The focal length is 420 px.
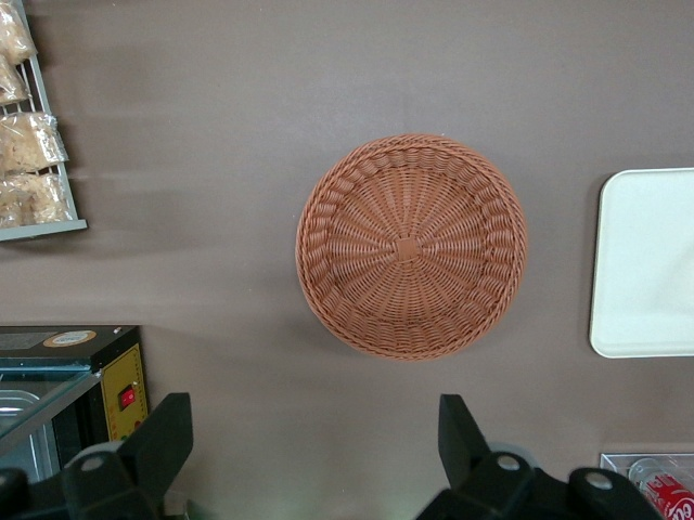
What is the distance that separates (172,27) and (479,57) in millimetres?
400

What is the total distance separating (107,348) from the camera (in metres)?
0.54

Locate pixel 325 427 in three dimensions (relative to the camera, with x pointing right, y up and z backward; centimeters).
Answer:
(-3.7, -25.0, -64.9)

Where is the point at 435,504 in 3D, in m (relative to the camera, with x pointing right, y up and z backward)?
(0.017, -0.048, -0.083)

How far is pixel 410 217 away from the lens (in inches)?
22.40

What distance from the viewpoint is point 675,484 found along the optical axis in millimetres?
612

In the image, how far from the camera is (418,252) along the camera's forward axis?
0.58 meters

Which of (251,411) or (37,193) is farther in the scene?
(251,411)

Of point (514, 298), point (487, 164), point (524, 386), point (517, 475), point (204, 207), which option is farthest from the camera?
point (524, 386)

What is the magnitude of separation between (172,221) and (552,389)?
60.7 cm

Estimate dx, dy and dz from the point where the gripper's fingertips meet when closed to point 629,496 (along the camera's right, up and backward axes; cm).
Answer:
(7.3, 0.2, 7.3)

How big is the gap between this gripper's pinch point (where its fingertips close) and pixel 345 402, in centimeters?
50.1

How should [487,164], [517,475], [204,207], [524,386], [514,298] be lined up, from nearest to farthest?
[517,475]
[487,164]
[514,298]
[204,207]
[524,386]

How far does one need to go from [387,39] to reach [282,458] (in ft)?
2.06

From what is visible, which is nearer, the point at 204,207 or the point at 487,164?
the point at 487,164

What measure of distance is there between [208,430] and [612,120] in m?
0.73

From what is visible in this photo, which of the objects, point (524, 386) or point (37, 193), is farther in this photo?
point (524, 386)

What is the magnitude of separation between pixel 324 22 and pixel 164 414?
54.3cm

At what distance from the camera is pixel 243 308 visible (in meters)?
0.61

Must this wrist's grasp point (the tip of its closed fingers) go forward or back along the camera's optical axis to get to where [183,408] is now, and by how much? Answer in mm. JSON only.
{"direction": "back", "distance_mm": 21}

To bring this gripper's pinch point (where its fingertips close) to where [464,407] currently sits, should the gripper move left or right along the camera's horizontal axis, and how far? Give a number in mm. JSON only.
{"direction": "right", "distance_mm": 49}

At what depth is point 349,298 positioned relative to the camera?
590 millimetres

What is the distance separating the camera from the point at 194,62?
1.809 ft

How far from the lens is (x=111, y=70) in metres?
0.56

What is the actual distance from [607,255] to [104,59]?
732mm

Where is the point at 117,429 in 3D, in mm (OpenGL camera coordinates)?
(-310, -219, -558)

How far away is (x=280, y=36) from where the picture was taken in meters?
0.54
